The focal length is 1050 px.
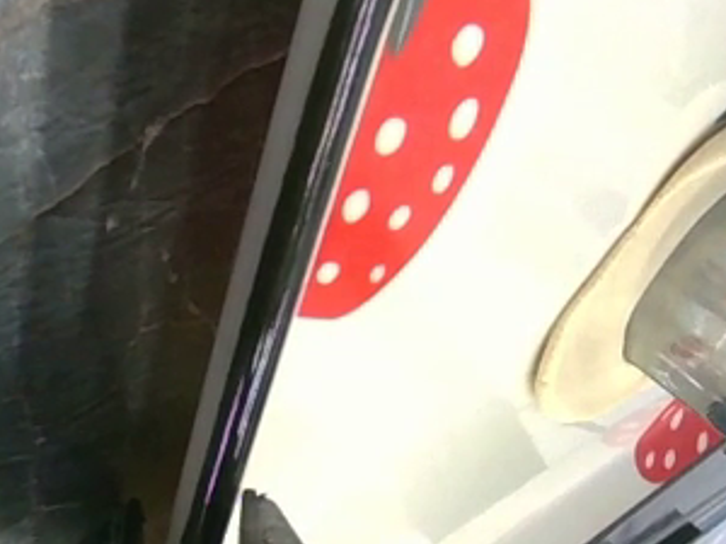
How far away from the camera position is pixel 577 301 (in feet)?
0.702

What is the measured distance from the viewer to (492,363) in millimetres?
206

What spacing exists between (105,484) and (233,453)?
24 millimetres

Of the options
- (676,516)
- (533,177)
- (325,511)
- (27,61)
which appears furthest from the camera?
(676,516)

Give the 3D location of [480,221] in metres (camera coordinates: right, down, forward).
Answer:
(0.017, -0.007, 0.161)

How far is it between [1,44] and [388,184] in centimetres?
6.2

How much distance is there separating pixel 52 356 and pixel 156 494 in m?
0.044

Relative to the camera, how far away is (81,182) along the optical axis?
97 millimetres

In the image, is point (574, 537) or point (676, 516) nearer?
point (574, 537)

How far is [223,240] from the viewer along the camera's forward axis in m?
0.119

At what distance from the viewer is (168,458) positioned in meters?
0.142

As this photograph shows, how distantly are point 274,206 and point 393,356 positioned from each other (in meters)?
0.069

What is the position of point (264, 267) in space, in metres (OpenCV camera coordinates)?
(-0.010, 0.000, 0.109)

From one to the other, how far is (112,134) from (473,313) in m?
0.098

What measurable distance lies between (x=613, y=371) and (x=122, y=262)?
171 millimetres

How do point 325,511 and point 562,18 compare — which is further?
point 325,511

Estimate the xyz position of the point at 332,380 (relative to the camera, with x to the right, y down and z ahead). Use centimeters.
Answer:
(-0.5, 1.7, 16.0)

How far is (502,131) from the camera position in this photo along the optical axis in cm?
14.8

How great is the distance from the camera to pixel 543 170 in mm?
165

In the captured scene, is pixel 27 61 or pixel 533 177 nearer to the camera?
pixel 27 61

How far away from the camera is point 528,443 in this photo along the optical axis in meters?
0.264

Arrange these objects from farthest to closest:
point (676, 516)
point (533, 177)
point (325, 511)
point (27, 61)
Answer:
1. point (676, 516)
2. point (325, 511)
3. point (533, 177)
4. point (27, 61)

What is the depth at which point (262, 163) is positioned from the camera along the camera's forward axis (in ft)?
0.352
